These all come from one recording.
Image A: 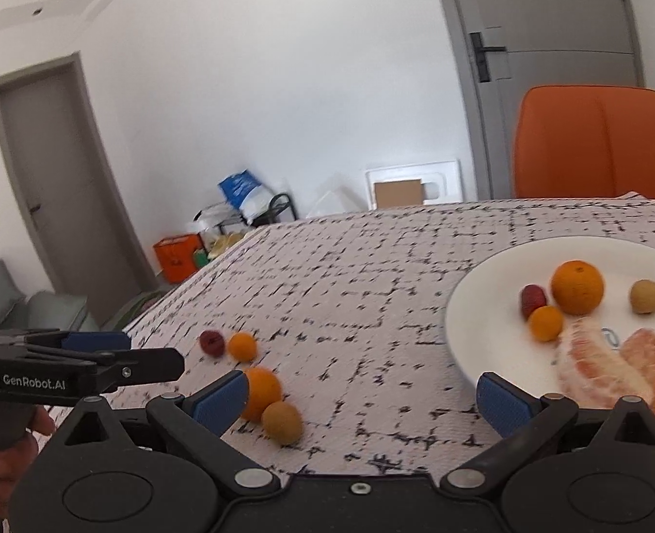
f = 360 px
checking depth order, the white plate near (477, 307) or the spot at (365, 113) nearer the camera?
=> The white plate near (477, 307).
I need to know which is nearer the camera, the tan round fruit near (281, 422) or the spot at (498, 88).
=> The tan round fruit near (281, 422).
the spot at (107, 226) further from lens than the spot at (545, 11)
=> Yes.
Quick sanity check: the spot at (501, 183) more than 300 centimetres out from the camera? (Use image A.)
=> No.
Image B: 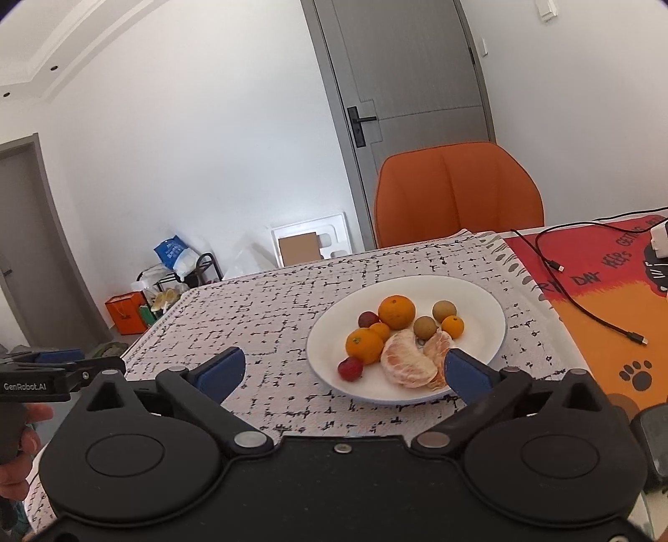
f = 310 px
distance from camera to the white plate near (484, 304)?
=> 31 centimetres.
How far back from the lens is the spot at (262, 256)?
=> 192 centimetres.
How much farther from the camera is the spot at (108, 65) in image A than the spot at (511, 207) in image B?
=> 133 centimetres.
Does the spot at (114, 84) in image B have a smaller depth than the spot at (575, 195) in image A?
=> No.
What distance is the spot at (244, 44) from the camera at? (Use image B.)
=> 139 centimetres.
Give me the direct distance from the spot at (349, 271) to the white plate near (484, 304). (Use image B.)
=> 27 centimetres.
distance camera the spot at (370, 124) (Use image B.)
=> 156 centimetres.
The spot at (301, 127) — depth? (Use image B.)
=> 161 centimetres.
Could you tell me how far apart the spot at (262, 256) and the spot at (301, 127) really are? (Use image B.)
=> 82 centimetres.
